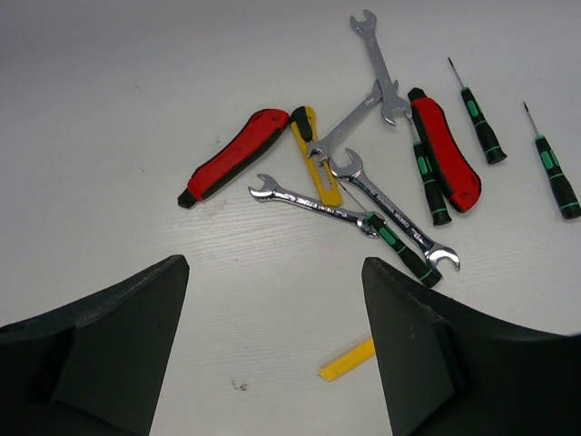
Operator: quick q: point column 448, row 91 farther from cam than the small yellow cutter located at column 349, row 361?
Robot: yes
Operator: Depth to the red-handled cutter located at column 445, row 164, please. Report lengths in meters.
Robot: approx. 0.381 m
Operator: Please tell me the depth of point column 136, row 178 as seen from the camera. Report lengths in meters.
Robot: approx. 0.417 m
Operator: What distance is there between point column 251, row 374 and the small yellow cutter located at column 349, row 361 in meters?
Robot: approx. 0.098 m
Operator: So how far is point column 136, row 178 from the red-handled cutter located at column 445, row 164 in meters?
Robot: approx. 0.350 m
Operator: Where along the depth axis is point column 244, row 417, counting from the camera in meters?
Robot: approx. 0.347 m
